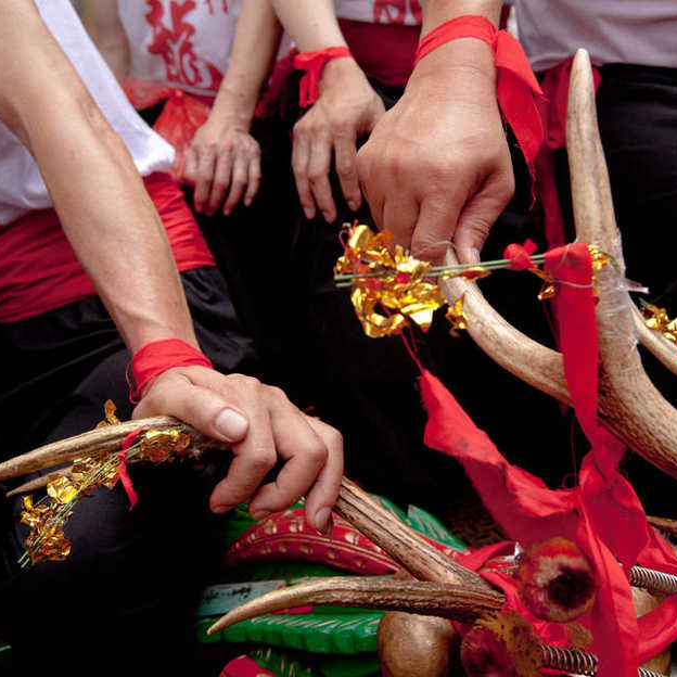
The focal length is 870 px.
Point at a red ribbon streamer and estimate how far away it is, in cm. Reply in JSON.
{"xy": [507, 77], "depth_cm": 62.4}
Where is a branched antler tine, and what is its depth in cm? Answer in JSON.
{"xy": [375, 598], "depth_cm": 55.5}
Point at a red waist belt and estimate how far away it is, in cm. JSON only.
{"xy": [46, 269], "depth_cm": 89.1}
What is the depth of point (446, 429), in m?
0.58
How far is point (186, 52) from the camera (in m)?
1.11
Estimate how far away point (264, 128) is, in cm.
111.3
